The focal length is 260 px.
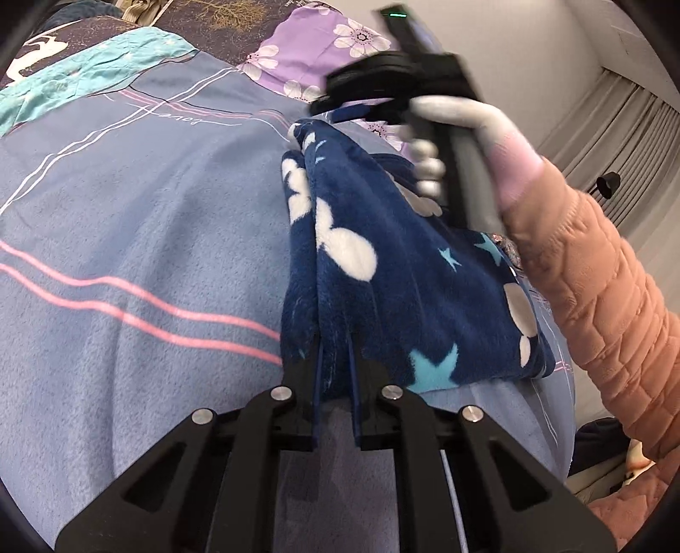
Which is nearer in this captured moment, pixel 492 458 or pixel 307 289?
pixel 492 458

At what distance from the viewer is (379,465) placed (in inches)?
4.20

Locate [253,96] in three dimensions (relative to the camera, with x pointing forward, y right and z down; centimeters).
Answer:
(46.4, -18.8, -40.8)

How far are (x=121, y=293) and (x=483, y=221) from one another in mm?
227

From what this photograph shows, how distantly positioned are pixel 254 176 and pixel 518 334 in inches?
10.63

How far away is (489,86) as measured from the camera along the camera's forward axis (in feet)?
3.222

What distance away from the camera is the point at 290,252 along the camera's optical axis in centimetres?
15.1

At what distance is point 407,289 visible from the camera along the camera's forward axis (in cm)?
14.2

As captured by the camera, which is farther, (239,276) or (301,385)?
(239,276)

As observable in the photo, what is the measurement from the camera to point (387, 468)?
0.352ft

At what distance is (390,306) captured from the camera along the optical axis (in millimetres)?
134

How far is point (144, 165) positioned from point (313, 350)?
203 millimetres

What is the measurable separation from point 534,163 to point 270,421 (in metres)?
0.225

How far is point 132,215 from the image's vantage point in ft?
0.405

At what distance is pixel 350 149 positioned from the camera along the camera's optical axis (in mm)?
190

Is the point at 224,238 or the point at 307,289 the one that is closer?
the point at 307,289

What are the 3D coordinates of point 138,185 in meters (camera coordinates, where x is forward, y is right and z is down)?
(0.142, -0.145, -0.067)

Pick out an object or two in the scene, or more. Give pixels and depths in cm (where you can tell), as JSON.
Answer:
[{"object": "navy fleece garment", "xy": [383, 272], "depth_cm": 13.7}, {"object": "blue striped bedsheet", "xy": [128, 238], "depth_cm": 11.1}, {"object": "peach quilted sleeve", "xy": [595, 289]}]
